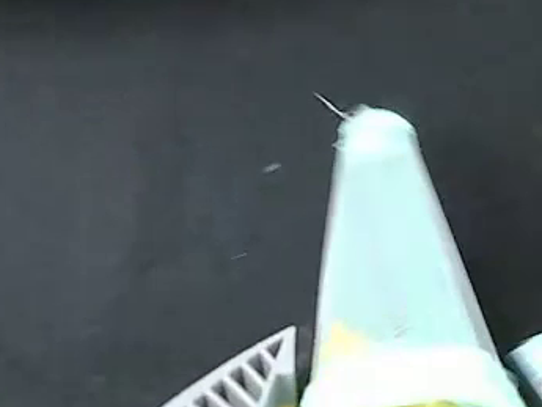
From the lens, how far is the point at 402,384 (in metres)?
0.105

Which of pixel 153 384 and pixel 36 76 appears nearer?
pixel 153 384

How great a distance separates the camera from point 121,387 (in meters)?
0.349

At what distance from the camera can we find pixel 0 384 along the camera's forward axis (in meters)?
0.352

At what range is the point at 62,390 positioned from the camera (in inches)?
13.75

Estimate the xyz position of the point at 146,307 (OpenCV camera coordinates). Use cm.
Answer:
(-6.2, 5.2, 36.5)

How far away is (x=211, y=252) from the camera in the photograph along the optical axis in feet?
1.233

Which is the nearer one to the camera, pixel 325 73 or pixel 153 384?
pixel 153 384

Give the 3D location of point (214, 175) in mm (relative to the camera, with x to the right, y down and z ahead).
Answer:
(-30, -15, 394)

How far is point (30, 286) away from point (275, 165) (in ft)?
0.458

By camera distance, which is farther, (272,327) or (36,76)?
(36,76)

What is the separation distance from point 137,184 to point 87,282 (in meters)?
0.058

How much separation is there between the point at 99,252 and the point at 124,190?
0.118 feet

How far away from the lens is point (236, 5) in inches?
17.26

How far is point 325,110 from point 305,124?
1.5cm

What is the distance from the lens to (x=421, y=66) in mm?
419

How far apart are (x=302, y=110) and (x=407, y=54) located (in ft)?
0.243

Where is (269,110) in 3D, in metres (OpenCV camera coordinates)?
(-0.001, -0.052, 0.409)

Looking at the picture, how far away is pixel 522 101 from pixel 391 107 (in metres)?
0.077

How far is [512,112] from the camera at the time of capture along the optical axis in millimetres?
405

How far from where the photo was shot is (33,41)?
0.431 metres
